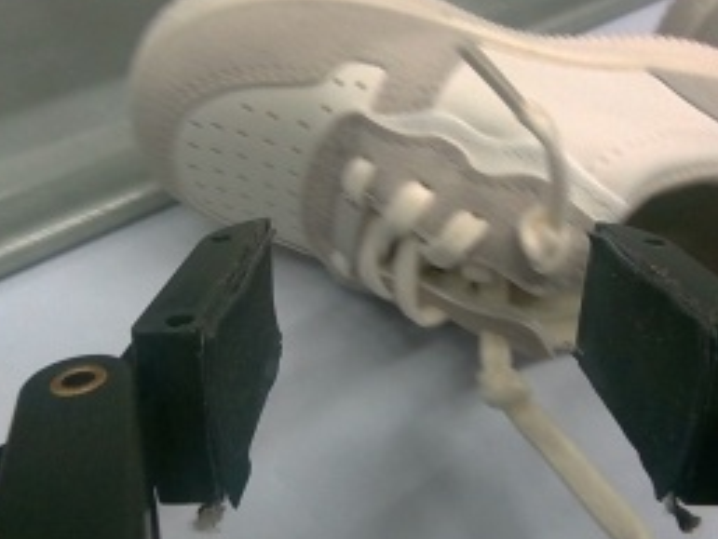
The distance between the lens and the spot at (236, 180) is 5.9 in.
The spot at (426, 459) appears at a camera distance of 5.6 in.
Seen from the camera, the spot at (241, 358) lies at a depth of 3.3 in.
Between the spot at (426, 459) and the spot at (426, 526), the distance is 0.6 in.
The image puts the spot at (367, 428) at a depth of 5.8 in.
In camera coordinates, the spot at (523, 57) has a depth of 5.0 in.
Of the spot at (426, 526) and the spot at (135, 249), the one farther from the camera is the spot at (135, 249).
